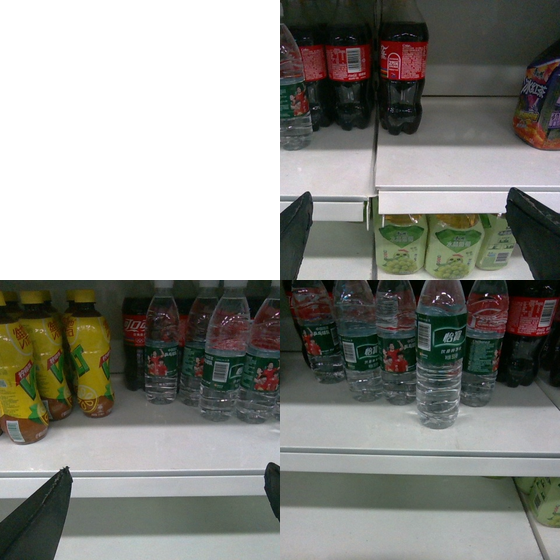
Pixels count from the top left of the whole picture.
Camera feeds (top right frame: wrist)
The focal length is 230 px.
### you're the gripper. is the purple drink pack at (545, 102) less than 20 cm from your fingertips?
no

